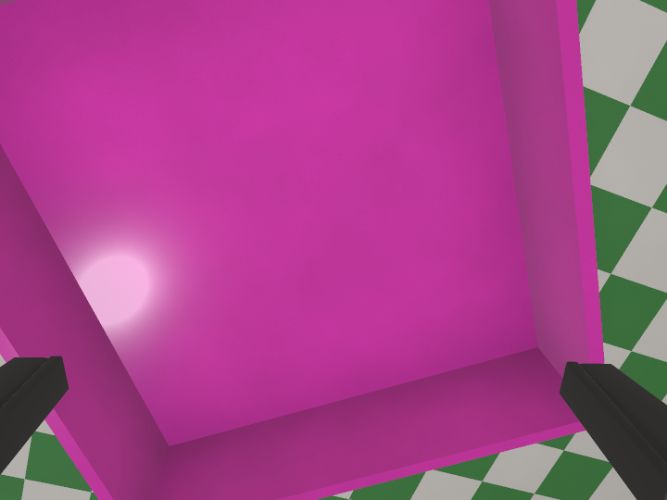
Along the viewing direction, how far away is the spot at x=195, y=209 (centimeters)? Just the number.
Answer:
20.4
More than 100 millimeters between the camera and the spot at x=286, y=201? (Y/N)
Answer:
Y
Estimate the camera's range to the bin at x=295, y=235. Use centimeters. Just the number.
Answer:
21.1
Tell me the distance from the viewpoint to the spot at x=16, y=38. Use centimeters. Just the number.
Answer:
17.6
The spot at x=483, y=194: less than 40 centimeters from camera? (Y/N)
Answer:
Y
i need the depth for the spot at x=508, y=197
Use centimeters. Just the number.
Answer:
21.0
